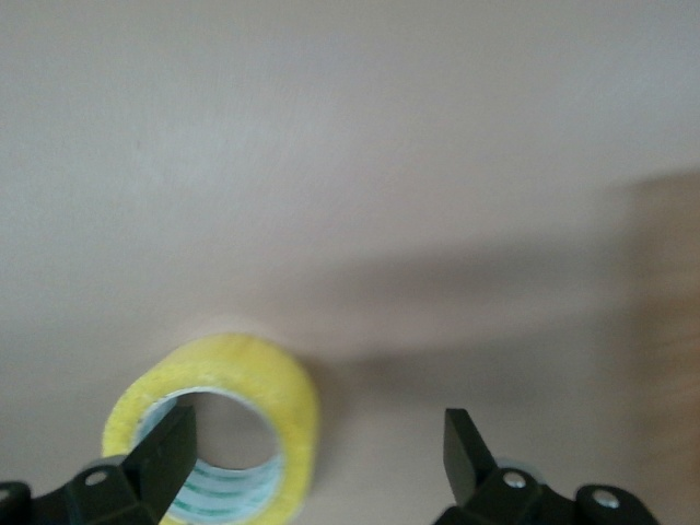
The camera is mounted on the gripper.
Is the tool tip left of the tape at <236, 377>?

No

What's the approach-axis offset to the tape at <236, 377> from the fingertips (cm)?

~3.3 centimeters

